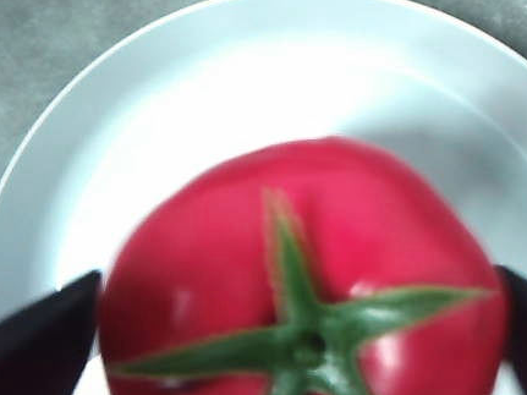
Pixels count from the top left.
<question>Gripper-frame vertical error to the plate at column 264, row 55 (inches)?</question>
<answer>Up 1.6 inches.</answer>
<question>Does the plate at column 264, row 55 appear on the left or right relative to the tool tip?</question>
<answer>Left.</answer>
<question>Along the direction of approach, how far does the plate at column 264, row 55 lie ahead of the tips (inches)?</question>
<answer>Approx. 2.2 inches.</answer>
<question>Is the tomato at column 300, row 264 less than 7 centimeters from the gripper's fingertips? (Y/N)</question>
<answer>Y.</answer>
